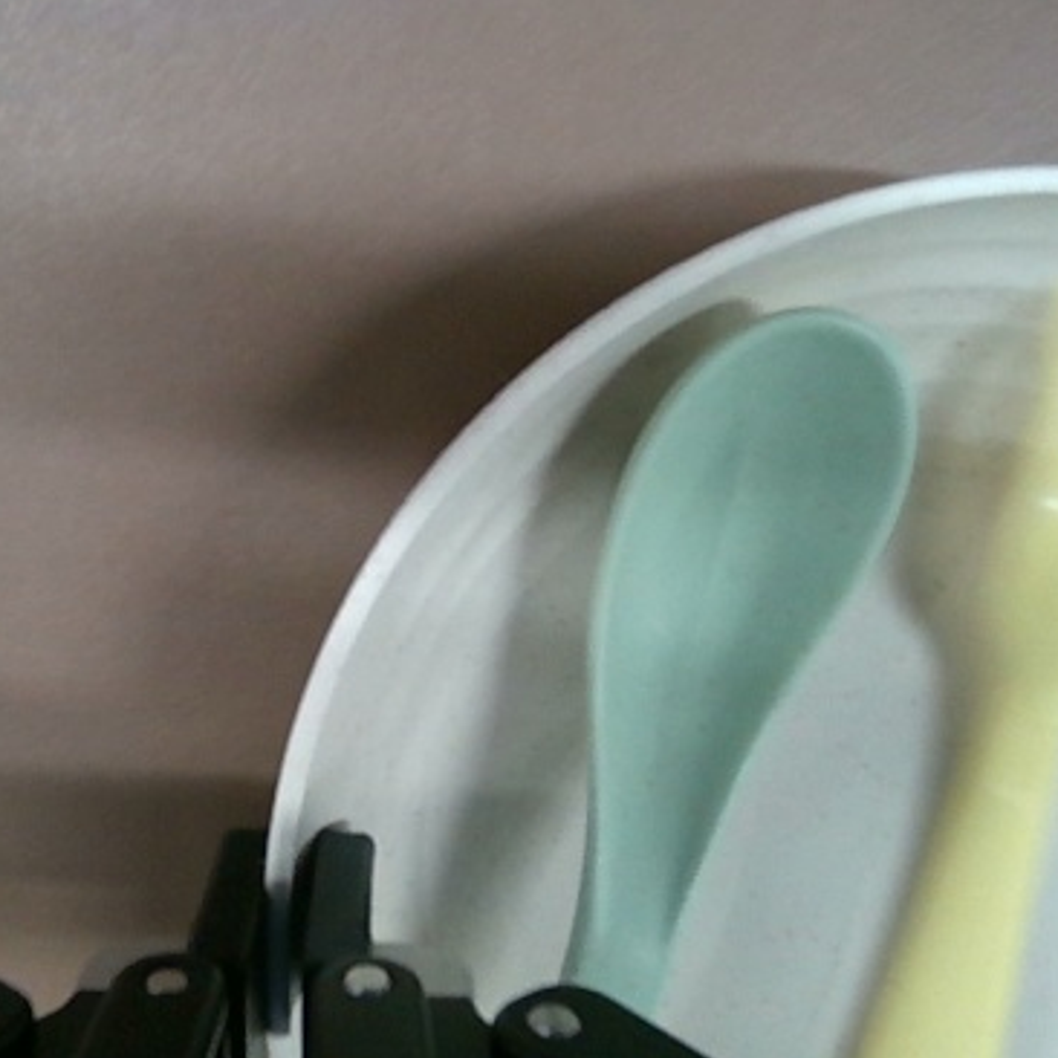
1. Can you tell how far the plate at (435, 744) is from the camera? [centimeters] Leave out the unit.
16
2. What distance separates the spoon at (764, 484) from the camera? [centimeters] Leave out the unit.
15
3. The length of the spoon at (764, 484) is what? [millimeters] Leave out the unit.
82
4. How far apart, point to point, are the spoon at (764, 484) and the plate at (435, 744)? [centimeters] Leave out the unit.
6
